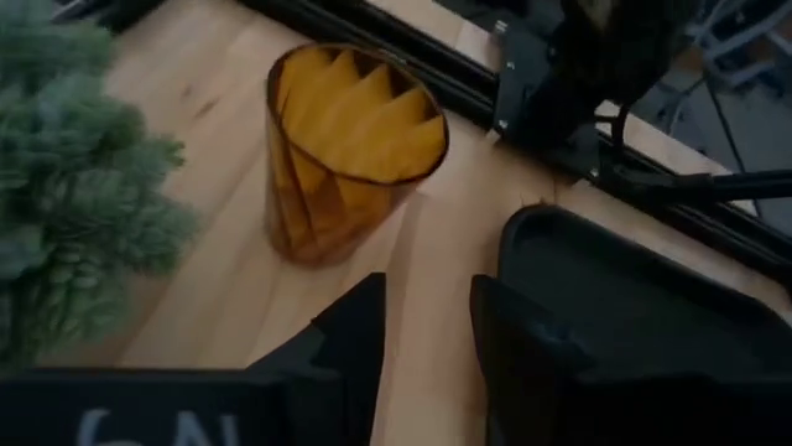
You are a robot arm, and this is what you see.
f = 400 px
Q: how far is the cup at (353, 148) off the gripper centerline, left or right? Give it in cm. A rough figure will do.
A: Roughly 4 cm left.
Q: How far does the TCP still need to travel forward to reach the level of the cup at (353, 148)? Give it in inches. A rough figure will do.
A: 5 in in the pointing direction.
